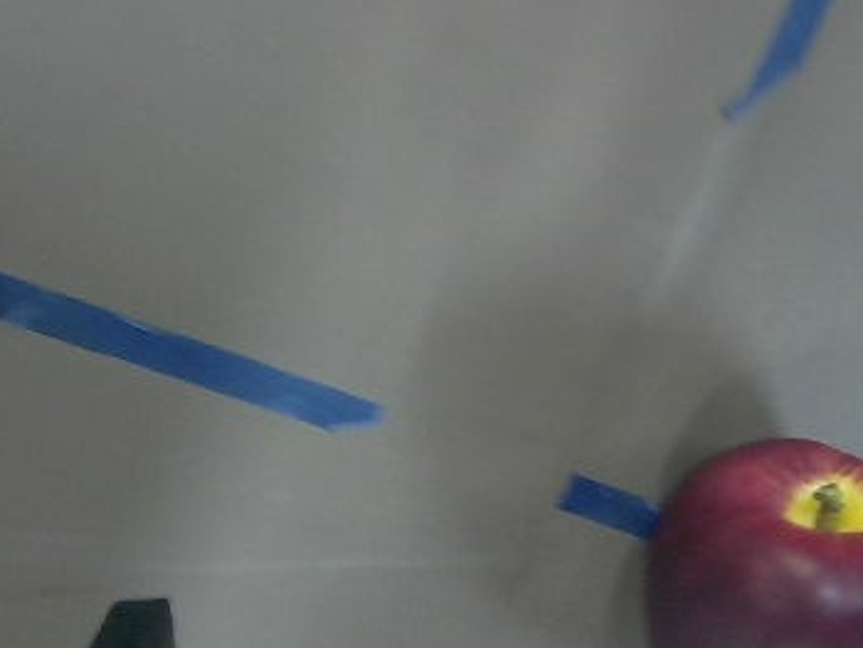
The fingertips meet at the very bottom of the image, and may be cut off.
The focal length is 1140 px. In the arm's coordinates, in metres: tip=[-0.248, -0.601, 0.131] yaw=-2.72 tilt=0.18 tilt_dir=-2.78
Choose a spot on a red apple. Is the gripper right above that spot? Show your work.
Red apple: pixel (851, 523)
Spot straight below the gripper: (385, 370)
Gap right in the image ≈ 0.124 m
Gap up in the image ≈ -0.048 m
Image right, in the arm's axes = (cos(yaw), sin(yaw)) = (cos(-2.72), sin(-2.72)) = (-0.912, -0.409)
Image up, in the arm's axes = (-sin(yaw), cos(yaw)) = (0.409, -0.912)
Move = gap right · image right + gap up · image up = 0.124 · (-0.912, -0.409) + (-0.048) · (0.409, -0.912) = (-0.133, -0.007) m
New position = tip + move = (-0.248, -0.601) + (-0.133, -0.007) = (-0.381, -0.608) m
Distance to move = √((-0.133)² + (-0.007)²) = 0.133 m
Lined up (within 0.02 m)? 0.133 ≥ 0.02, so no
